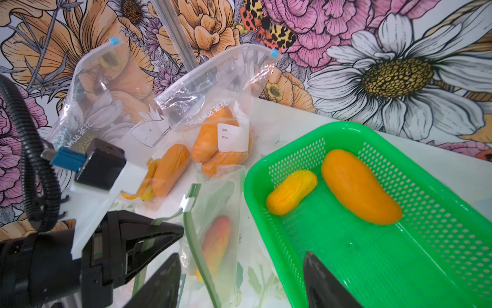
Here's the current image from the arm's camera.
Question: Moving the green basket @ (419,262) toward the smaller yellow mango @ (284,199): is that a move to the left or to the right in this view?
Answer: Left.

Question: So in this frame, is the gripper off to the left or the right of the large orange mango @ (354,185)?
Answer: Left.

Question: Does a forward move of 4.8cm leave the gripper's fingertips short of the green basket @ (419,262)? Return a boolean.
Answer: True

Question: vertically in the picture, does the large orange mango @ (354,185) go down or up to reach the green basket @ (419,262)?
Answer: Down.

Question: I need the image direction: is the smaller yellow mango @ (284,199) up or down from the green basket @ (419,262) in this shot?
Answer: Up.

